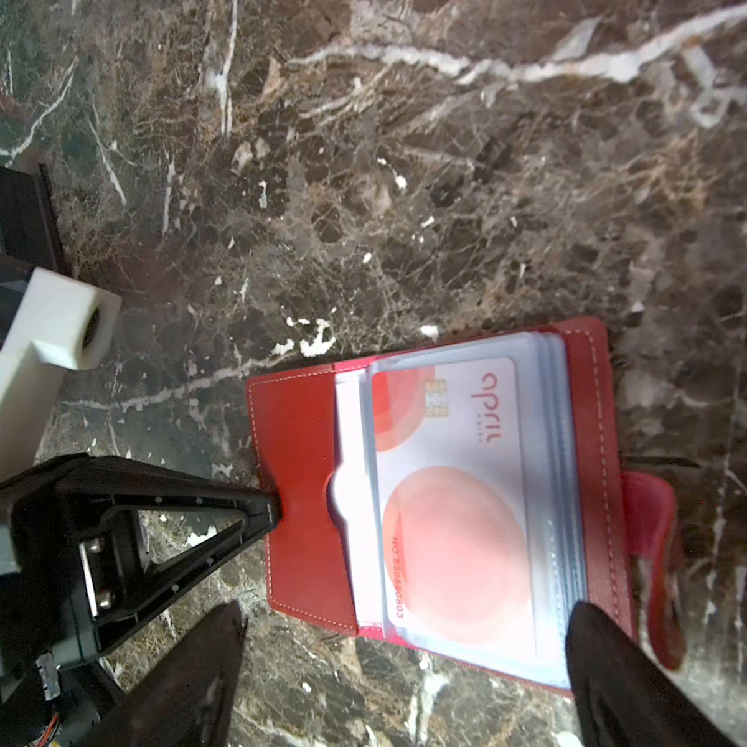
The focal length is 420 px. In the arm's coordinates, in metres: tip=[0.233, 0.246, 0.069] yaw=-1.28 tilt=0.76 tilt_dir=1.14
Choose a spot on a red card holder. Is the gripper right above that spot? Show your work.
Red card holder: pixel (291, 398)
Spot straight below the gripper: (481, 558)
Offset right in the image ≈ -0.091 m
Offset up in the image ≈ 0.046 m
Image right, in the arm's axes = (cos(yaw), sin(yaw)) = (cos(-1.28), sin(-1.28)) = (0.287, -0.958)
Image up, in the arm's axes = (-sin(yaw), cos(yaw)) = (0.958, 0.287)
Move = offset right × image right + offset up × image up = -0.091 × (0.287, -0.958) + 0.046 × (0.958, 0.287) = (0.018, 0.100) m
Goal = tip + move = (0.233, 0.246) + (0.018, 0.100) = (0.251, 0.346) m
Length of the move = √(0.018² + 0.100²) = 0.102 m
Lined up (within 0.02 m)? 0.102 ≥ 0.02, so no
